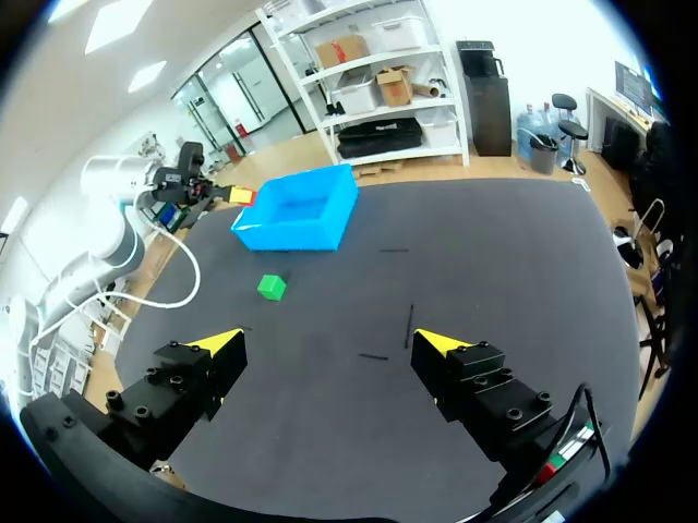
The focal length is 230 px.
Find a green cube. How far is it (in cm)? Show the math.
Location: (271, 286)
Opposite edges: (259, 281), (284, 293)
Apparent span = sqrt((284 - 259)^2 + (293 - 281)^2) = 28 px
Real span: about 4.6 cm
Depth = focal length * real span / apparent span = 230 * 4.6 / 28 = 37.8 cm
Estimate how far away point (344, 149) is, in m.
1.86
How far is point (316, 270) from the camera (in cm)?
38.0
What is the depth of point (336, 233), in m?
0.38
